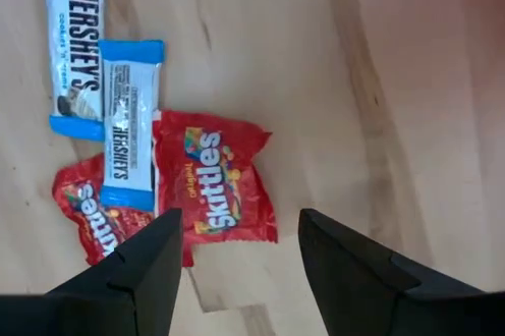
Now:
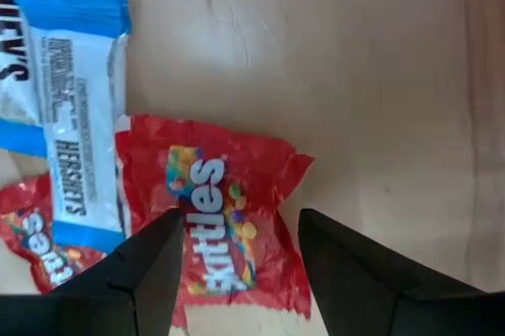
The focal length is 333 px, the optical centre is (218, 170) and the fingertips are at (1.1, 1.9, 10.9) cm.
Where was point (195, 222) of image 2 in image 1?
[202, 173]
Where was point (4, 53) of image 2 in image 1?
[86, 74]
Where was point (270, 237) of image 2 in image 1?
[249, 179]
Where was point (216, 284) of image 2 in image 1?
[215, 220]
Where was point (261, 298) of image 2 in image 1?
[245, 233]
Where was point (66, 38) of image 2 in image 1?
[126, 64]
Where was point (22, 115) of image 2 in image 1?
[91, 112]
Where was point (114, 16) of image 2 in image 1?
[156, 53]
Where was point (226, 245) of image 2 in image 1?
[222, 187]
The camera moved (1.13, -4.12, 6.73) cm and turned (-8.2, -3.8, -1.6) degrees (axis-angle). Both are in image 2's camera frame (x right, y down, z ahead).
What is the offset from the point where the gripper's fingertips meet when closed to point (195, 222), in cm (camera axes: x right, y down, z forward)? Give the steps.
In image 1: (202, 173)
Lens distortion: small
Without the rotation = (202, 173) rotated by (8.2, 3.8, 1.6) degrees = (225, 125)
Shift in y = 125 - 222 = -97 px
Pixels from centre = 125 - 170 = -45 px
Depth = (focal length * move down - pixels from centre * move ahead) / shift = (333 * (-4.12) - (-45) * 6.73) / (-97) = (-1371.96 - (-302.85)) / (-97) = -1069.11 / (-97) = 11.0 cm
Right of the camera = (x - centre x) * depth / focal length = (195 - 218) * 11.0 / 333 = -0.8 cm
Down from the camera = (y - centre y) * depth / focal length = (222 - 170) * 11.0 / 333 = 1.7 cm
Offset = (right, down, depth) - fingertips = (-0.8, 1.7, 11.0) - (1.1, 1.9, 10.9) = (-1.9, -0.2, 0.1) cm
Between the fingers? yes
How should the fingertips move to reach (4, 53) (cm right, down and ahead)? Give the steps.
In image 1: (86, 74)
Lens distortion: small
Without the rotation = (86, 74) rotated by (8.2, 3.8, 1.6) degrees = (108, 19)
Shift in x = 108 - 4 = 104 px
Pixels from centre = 108 - 218 = -110 px
Depth = (focal length * move right - pixels from centre * move ahead) / shift = (333 * 1.13 - (-110) * 6.73) / 104 = (376.29 - (-740.3)) / 104 = 1116.59 / 104 = 10.7 cm
Right of the camera = (x - centre x) * depth / focal length = (4 - 218) * 10.7 / 333 = -6.9 cm
Down from the camera = (y - centre y) * depth / focal length = (53 - 170) * 10.7 / 333 = -3.8 cm
Offset = (right, down, depth) - fingertips = (-6.9, -3.8, 10.7) - (1.1, 1.9, 10.9) = (-8.0, -5.7, -0.2) cm
Between the fingers? no
